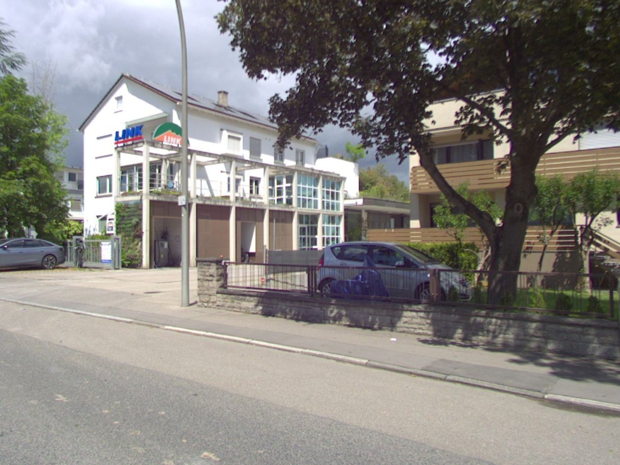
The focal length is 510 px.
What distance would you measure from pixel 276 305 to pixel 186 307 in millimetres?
2384

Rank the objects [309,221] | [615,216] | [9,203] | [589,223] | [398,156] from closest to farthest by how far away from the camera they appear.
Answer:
[398,156]
[589,223]
[615,216]
[9,203]
[309,221]

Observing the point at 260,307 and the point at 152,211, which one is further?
the point at 152,211

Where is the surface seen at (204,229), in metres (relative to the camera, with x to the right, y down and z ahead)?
(-6.11, -0.17, 28.96)

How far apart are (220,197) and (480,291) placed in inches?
1048

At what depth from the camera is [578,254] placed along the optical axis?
18914 mm

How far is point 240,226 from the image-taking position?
33429 millimetres

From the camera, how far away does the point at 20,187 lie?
24.3m

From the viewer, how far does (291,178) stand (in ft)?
119

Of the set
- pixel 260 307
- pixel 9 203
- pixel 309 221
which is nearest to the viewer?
pixel 260 307

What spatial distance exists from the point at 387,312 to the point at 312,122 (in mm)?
4122

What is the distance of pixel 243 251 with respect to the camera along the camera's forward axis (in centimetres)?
3329

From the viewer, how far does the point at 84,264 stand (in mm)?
25294

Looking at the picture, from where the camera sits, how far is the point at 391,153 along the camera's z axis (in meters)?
8.65

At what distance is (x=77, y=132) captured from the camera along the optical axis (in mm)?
35859

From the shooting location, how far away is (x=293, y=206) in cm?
4007

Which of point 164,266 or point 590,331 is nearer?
point 590,331

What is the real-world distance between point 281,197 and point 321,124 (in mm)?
28304

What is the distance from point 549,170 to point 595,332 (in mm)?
14411

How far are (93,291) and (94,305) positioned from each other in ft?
11.4

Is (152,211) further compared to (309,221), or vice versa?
(309,221)

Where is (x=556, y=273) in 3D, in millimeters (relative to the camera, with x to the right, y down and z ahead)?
(3348, 539, 7542)

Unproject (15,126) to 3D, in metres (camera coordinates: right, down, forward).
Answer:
(-14.67, -5.16, 23.68)
